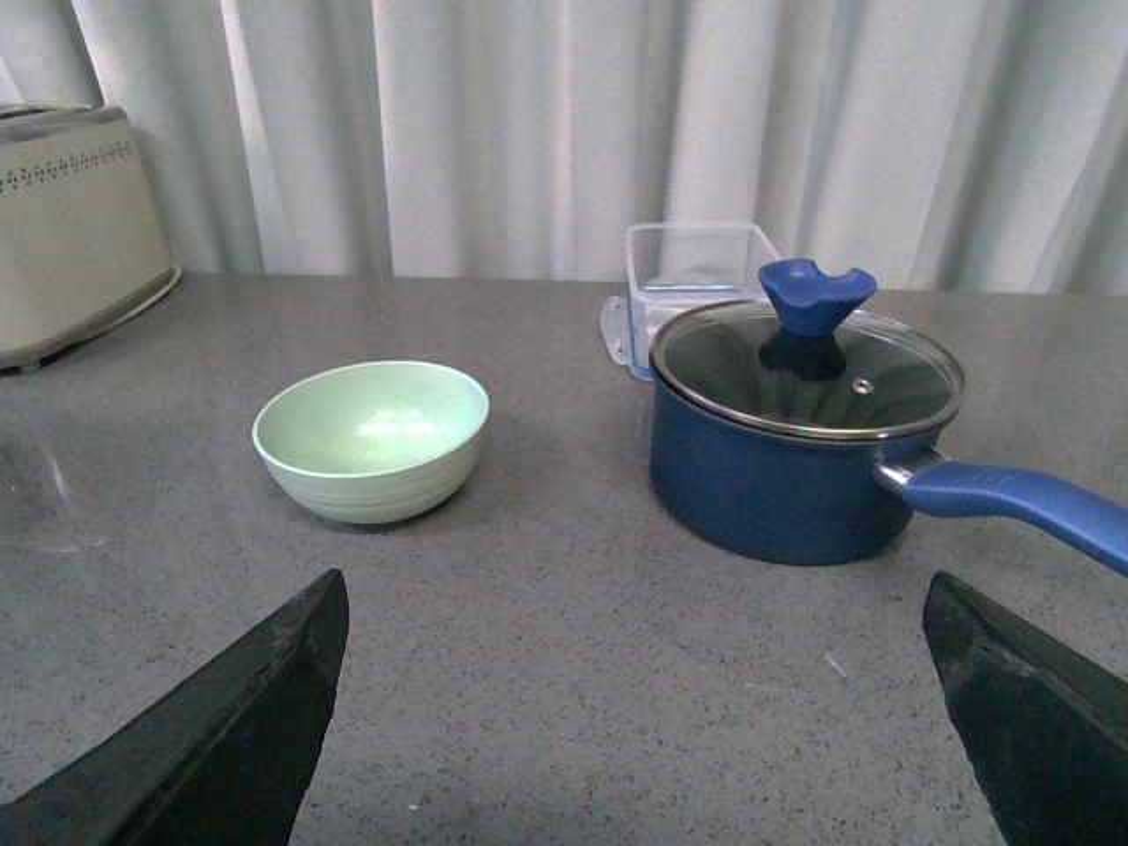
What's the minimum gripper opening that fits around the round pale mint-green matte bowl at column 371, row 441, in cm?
About 12.5 centimeters, judging by the image.
